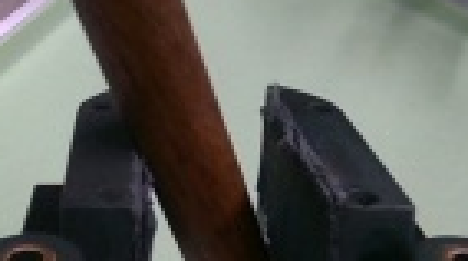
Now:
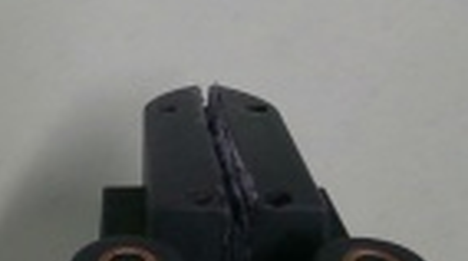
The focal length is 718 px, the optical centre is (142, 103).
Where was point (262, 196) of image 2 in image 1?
on the gripper
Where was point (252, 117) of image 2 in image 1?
on the gripper
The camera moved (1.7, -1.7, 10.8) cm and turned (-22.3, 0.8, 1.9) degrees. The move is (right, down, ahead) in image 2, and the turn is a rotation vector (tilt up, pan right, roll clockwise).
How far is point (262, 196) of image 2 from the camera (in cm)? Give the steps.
Same point in image 1: it moves with the camera, so can't triangulate
Depth ~ 7.7 cm
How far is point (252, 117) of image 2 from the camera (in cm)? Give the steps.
Same point in image 1: it moves with the camera, so can't triangulate
Depth ~ 9.4 cm
